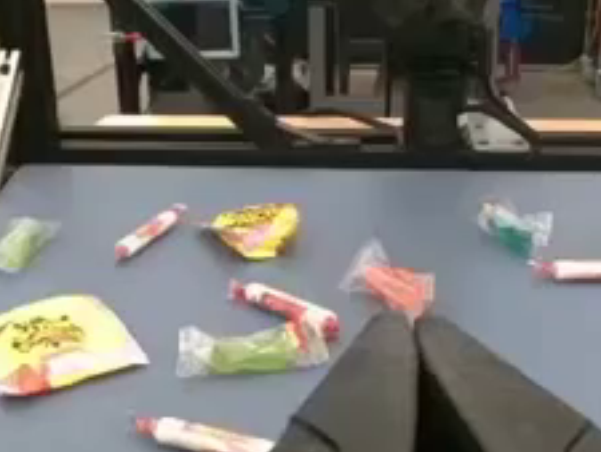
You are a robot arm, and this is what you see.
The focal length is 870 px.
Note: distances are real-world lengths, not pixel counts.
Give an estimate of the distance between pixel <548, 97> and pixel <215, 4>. 84.0 inches
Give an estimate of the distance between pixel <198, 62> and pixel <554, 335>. 16.1 inches
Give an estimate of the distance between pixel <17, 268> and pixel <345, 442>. 21.1 inches
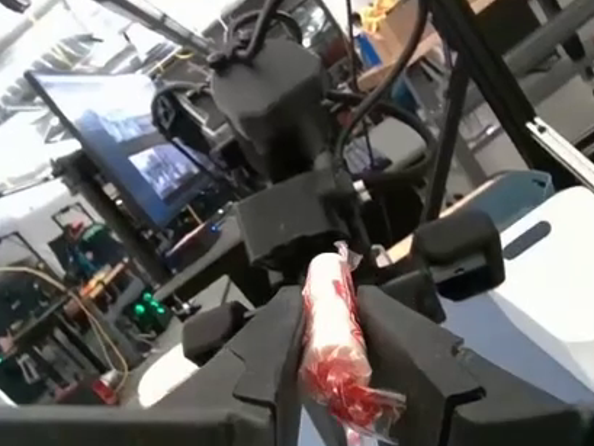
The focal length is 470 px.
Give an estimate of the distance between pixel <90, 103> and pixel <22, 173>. 178.5 inches
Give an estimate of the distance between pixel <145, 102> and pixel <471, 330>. 47.4 inches
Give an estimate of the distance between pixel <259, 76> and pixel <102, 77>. 45.8 inches
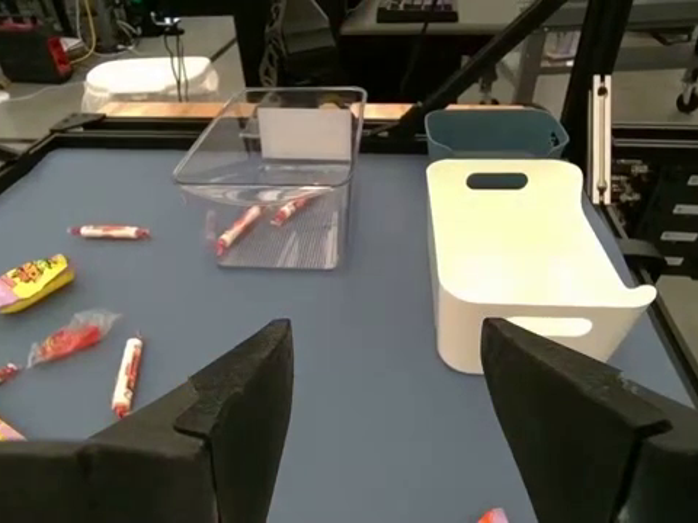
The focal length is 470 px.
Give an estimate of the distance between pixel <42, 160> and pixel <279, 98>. 14.5 inches
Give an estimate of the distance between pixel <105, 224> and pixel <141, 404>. 10.6 inches
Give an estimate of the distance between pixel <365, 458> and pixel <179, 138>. 21.3 inches
